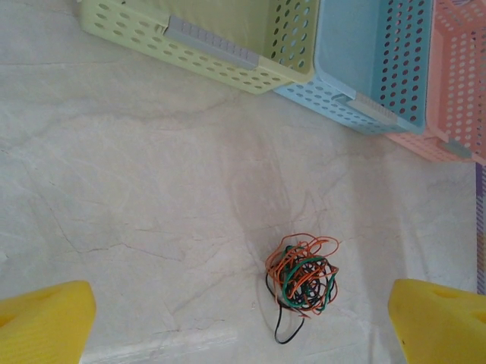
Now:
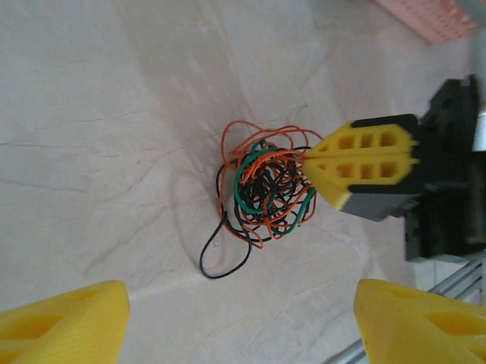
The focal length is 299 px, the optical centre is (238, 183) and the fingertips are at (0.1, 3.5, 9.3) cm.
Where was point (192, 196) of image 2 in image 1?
[242, 270]
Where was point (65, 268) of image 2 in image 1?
[163, 309]
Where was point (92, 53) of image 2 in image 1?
[197, 179]
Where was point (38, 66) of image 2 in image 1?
[170, 187]
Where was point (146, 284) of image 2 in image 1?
[206, 328]
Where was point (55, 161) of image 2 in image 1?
[168, 241]
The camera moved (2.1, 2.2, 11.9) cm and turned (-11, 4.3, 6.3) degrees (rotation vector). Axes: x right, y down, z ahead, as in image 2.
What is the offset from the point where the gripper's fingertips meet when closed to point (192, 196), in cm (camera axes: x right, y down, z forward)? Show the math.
In image 1: (242, 270)
Lens distortion: small
With the camera's turn undone = (242, 270) rotated by (11, -4.3, -6.3) degrees = (226, 211)
Disparity in x = 226 - 192 = 34 px
Pixels from centre = 226 - 238 = -12 px
Depth = (focal length * move right - pixels from centre * move ahead) / disparity = (299 * 2.1 - (-12) * 11.9) / 34 = (627.9 - (-142.8)) / 34 = 770.7 / 34 = 22.7 cm
Right of the camera = (x - centre x) * depth / focal length = (192 - 238) * 22.7 / 299 = -3.5 cm
Down from the camera = (y - centre y) * depth / focal length = (196 - 183) * 22.7 / 299 = 1.0 cm
From the fingertips = (right, down, depth) - fingertips = (-3.5, 1.0, 22.7) - (0.1, 3.5, 9.3) = (-3.6, -2.5, 13.4) cm
Between the fingers? no
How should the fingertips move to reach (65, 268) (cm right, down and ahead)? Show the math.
In image 1: (163, 309)
Lens distortion: small
With the camera's turn undone = (163, 309) rotated by (11, -4.3, -6.3) degrees = (155, 256)
Disparity in x = 155 - 65 = 90 px
Pixels from centre = 155 - 238 = -83 px
Depth = (focal length * move right - pixels from centre * move ahead) / disparity = (299 * 2.1 - (-83) * 11.9) / 90 = (627.9 - (-987.7)) / 90 = 1615.6 / 90 = 18.0 cm
Right of the camera = (x - centre x) * depth / focal length = (65 - 238) * 18.0 / 299 = -10.4 cm
Down from the camera = (y - centre y) * depth / focal length = (268 - 183) * 18.0 / 299 = 5.1 cm
From the fingertips = (right, down, depth) - fingertips = (-10.4, 5.1, 18.0) - (0.1, 3.5, 9.3) = (-10.5, 1.6, 8.7) cm
Between the fingers? no
